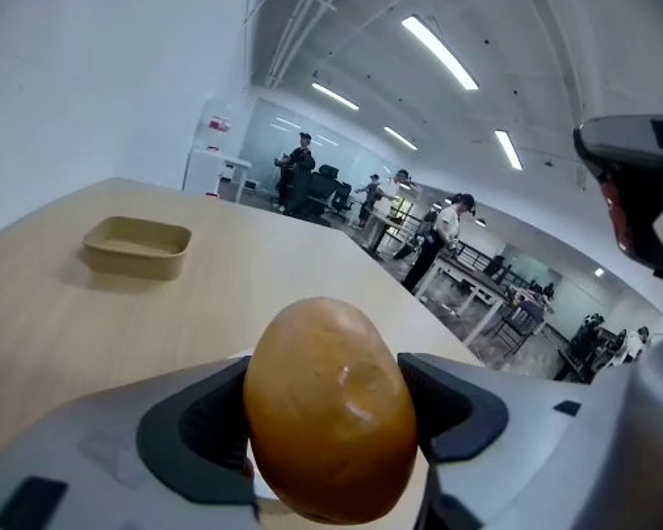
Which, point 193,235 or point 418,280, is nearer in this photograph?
point 193,235

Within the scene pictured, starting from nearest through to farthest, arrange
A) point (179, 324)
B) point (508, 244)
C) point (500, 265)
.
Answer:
point (179, 324) < point (500, 265) < point (508, 244)

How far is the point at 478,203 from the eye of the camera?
4.074 meters

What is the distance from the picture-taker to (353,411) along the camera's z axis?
2.66 inches

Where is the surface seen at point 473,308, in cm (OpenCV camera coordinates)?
(303.8, 95.3, 371.1)

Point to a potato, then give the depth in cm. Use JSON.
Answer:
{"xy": [328, 411], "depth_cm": 6.7}

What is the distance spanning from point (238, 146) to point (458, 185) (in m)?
5.382

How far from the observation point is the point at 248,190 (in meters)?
4.279

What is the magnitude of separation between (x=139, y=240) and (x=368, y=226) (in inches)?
136.65

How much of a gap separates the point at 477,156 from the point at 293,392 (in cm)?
585.3

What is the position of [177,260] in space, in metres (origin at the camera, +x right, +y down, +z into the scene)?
(-0.224, -0.006, 0.245)

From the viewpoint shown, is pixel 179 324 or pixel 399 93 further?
pixel 399 93

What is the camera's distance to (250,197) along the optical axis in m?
3.752

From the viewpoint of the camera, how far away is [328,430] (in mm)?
66

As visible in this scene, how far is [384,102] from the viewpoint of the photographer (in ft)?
13.148

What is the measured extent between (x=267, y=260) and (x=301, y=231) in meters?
0.311

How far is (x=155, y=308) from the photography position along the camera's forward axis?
7.54 inches

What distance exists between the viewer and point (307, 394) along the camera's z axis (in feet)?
0.229
